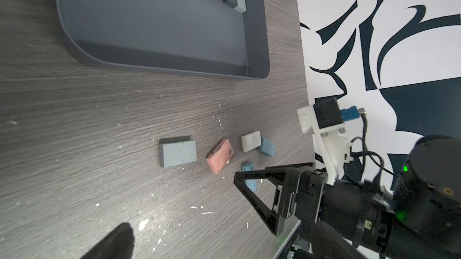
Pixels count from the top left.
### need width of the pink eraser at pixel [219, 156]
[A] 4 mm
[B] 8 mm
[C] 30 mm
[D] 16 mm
C

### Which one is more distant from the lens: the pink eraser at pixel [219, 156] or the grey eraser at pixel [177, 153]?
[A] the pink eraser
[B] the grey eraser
A

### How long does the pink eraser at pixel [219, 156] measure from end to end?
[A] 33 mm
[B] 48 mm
B

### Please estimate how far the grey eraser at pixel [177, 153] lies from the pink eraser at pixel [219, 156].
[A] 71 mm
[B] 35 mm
A

